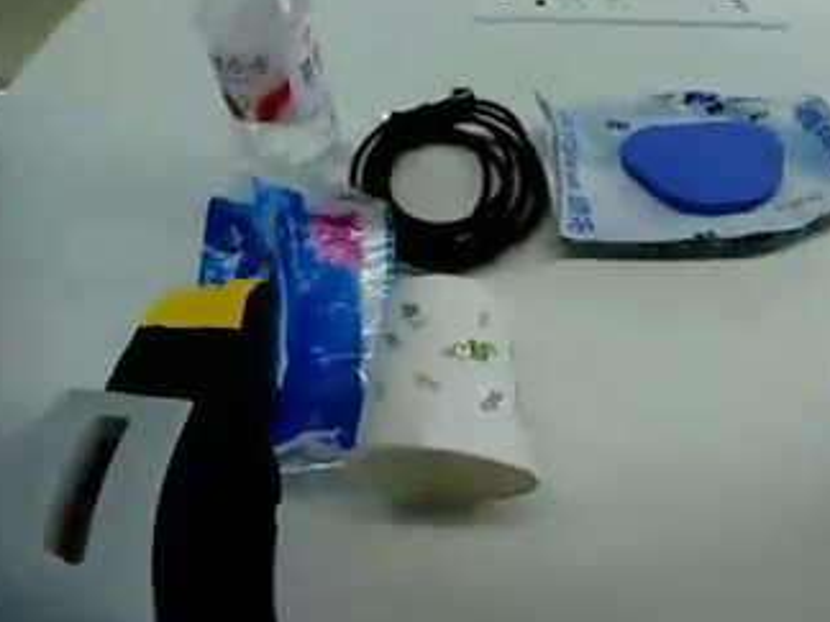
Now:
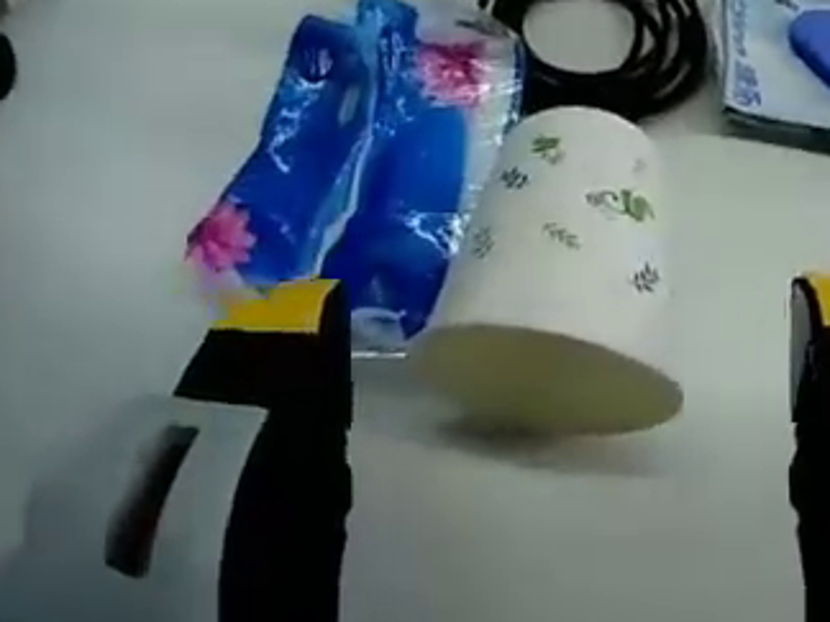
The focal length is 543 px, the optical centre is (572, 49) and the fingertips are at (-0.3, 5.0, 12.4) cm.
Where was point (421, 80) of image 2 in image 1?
[315, 248]
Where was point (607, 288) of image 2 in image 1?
[465, 413]
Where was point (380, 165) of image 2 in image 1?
[298, 322]
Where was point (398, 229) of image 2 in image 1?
[322, 369]
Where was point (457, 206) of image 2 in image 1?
[360, 347]
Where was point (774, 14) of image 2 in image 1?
[606, 139]
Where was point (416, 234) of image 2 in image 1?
[336, 371]
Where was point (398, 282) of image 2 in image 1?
[330, 412]
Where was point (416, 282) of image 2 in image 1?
[343, 408]
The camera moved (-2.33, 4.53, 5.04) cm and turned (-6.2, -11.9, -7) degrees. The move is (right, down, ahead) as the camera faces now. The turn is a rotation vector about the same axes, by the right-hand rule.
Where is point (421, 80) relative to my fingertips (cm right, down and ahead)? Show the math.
Match in image 1: (315, 248)
Lens distortion: too large to triangulate
Depth by eye ≈ 20.9 cm
Right of the camera ≈ -6.0 cm
Down from the camera ≈ 1.2 cm
Offset = (right, down, depth) - fingertips = (-6.0, 1.2, 20.9) - (-0.3, 5.0, 12.4) = (-5.7, -3.8, 8.5) cm
Between the fingers? no
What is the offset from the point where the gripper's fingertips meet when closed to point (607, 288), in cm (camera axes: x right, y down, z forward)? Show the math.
Match in image 1: (465, 413)
Lens distortion: too large to triangulate
Depth by eye ≈ 10.4 cm
Right of the camera ≈ 0.7 cm
Down from the camera ≈ 4.9 cm
Offset = (right, down, depth) - fingertips = (0.7, 4.9, 10.4) - (-0.3, 5.0, 12.4) = (1.0, -0.1, -2.0) cm
Between the fingers? yes
